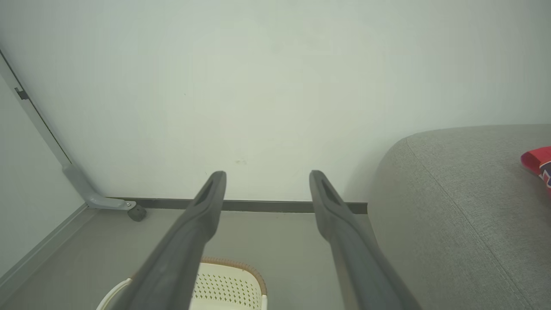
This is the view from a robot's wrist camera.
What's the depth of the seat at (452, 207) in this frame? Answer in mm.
276

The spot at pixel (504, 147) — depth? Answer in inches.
12.3

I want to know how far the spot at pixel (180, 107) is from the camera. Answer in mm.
573

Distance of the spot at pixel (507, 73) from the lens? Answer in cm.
40.2

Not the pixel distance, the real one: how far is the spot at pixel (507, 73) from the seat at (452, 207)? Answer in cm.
35.9

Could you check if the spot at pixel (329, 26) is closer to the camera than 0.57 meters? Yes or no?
yes

